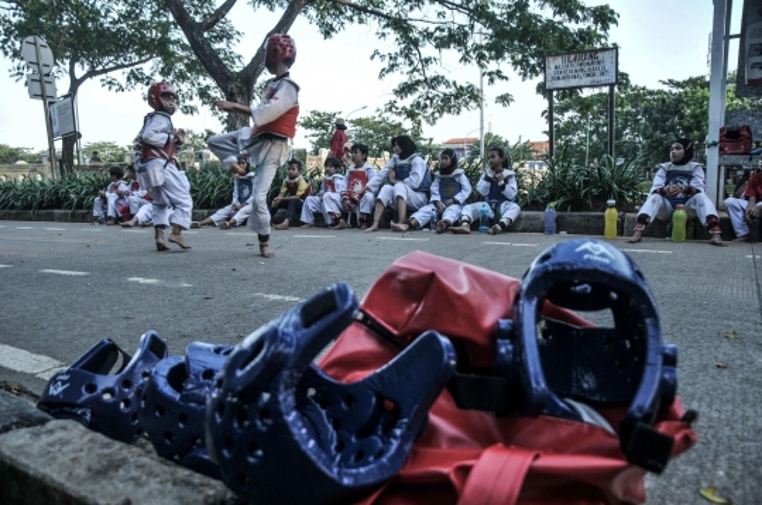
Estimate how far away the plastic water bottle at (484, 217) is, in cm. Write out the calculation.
Edge pixels: (486, 202), (485, 233)
True size ≈ 40.4 cm
Size in pixels = √((486 − 485)² + (233 − 202)²) = 31 px
Focal length ≈ 640 px
Distance from the camera = focal length × true size / size in pixels = 640 × 40.4 / 31 = 834.1 cm
